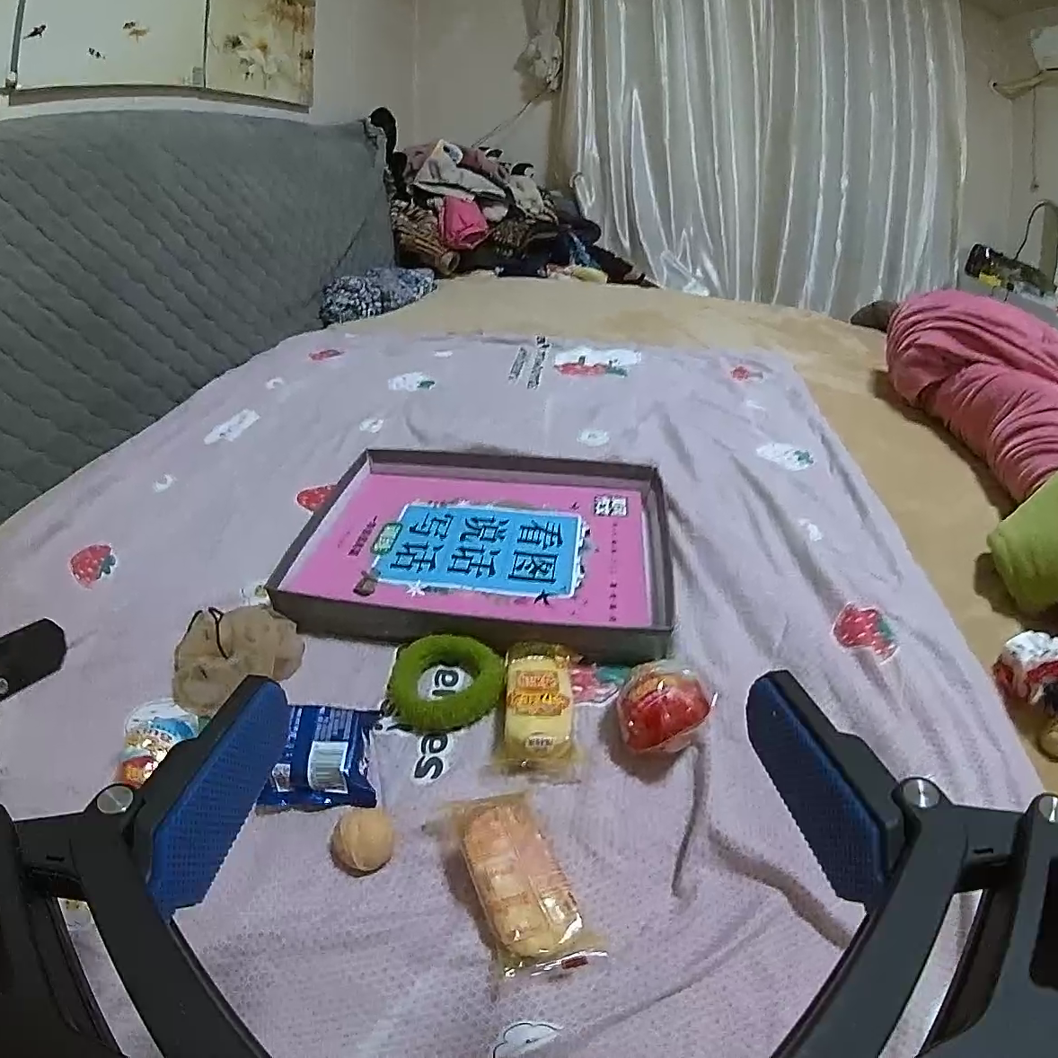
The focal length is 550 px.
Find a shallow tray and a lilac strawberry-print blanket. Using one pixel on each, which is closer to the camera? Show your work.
Shallow tray: at (656, 555), depth ≈ 45.0 cm
Lilac strawberry-print blanket: at (752, 465), depth ≈ 58.3 cm
Compare the depths: 45.0 < 58.3
Closer: shallow tray
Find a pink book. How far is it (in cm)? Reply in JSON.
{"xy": [482, 551], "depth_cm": 47.0}
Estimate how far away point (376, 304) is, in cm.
127.7
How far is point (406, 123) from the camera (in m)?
2.114
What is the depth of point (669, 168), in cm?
209.2
